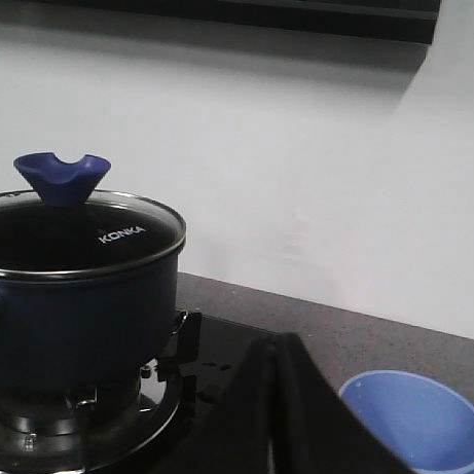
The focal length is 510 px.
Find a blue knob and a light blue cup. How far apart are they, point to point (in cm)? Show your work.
Blue knob: at (63, 175), depth: about 34.3 cm
Light blue cup: at (420, 426), depth: about 31.6 cm
Gap in the image plane: about 28.1 cm
Depth gap = 34.3 - 31.6 = 2.7 cm
Straight-line distance = sqrt(gap in the image plane^2 + depth gap^2) = sqrt(28.1^2 + 2.7^2) = 28.2 cm
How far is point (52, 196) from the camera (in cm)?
34.5
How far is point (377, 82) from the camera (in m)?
0.525
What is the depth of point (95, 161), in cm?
35.0
